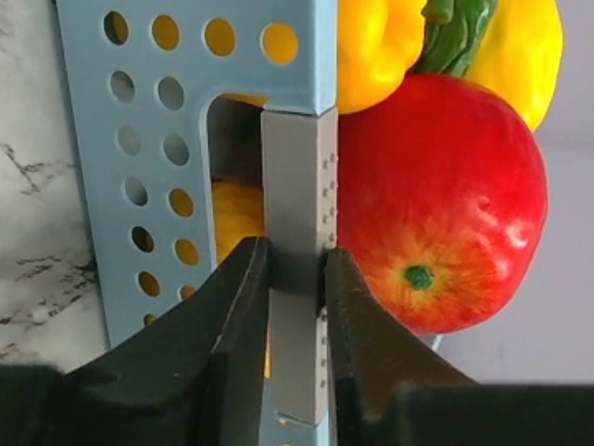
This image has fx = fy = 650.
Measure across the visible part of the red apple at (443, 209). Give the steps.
Real size ≈ 7.5 cm
Edge pixels: (443, 76), (443, 332)
Size in pixels = 332 - 76 = 256 px
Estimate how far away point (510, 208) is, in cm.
17.5
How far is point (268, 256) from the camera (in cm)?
14.1
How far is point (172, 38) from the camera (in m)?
0.152
